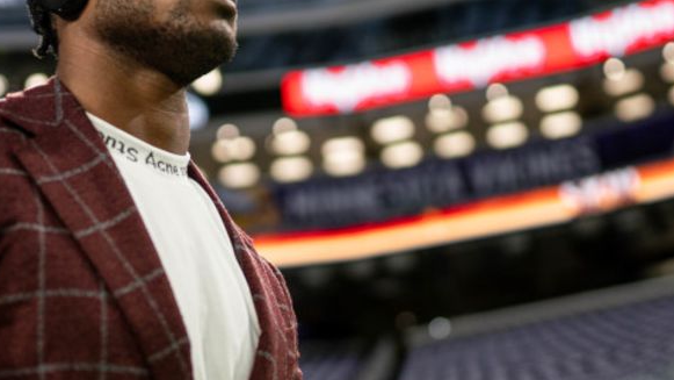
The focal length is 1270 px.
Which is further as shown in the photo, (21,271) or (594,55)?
(594,55)

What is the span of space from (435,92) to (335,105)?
1812 mm

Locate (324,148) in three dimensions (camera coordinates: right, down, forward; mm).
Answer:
(-237, -747, 22785)

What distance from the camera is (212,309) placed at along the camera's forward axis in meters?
1.25

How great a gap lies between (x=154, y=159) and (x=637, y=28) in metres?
18.7

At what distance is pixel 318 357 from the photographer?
22.8 m

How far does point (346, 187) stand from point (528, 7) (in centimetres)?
437

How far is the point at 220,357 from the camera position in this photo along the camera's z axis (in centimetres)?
123

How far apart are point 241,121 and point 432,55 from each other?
3.46m

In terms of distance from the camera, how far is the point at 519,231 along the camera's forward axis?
21.8 metres

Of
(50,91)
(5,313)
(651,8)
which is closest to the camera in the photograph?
(5,313)

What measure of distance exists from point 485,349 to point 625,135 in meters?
4.39

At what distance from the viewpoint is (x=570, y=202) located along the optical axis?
21253 mm

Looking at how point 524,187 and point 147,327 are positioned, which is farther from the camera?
point 524,187

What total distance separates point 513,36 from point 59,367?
19.5 meters

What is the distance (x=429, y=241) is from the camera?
21910 mm

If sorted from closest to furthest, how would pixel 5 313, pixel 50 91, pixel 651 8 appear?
pixel 5 313 → pixel 50 91 → pixel 651 8

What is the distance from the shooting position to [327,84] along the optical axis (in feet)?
70.5

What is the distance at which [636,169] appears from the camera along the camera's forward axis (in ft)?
68.8

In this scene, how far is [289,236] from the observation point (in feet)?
72.9

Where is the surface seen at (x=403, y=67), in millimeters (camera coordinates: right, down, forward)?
(1055, -1965, 20676)

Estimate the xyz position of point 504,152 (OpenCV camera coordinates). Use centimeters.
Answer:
(282, -63, 2186)
